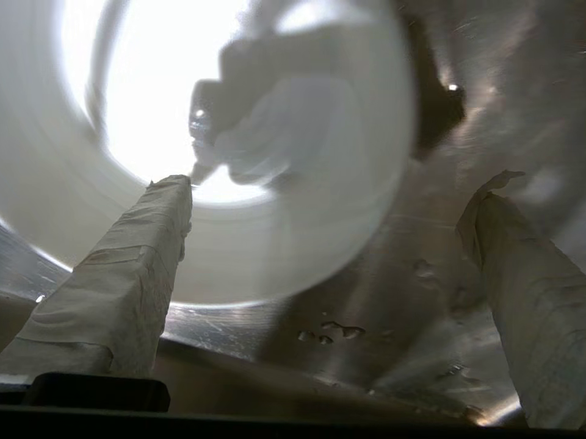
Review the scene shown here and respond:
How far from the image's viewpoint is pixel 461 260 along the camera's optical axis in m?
0.176

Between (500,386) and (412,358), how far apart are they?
0.202ft

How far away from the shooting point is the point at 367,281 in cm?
18.8

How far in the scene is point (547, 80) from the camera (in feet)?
0.426

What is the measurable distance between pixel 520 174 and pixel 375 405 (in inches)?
6.57

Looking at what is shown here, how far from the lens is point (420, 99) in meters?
0.135

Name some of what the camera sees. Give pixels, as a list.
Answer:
- bowl (296,231)

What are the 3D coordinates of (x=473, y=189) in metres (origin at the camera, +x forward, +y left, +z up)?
(0.155, -0.071, 0.012)

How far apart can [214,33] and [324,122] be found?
4.7 cm

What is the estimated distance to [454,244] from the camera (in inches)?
6.75

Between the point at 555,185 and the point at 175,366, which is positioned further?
the point at 175,366

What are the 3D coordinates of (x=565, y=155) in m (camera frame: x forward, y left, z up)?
(0.144, -0.101, 0.024)

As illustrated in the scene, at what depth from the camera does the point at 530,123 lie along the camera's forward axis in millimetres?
138

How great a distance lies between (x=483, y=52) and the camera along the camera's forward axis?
0.415ft

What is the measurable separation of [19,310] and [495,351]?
9.99 inches

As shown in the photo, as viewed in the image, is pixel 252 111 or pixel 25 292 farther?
pixel 25 292

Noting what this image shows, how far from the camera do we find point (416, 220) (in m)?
0.165
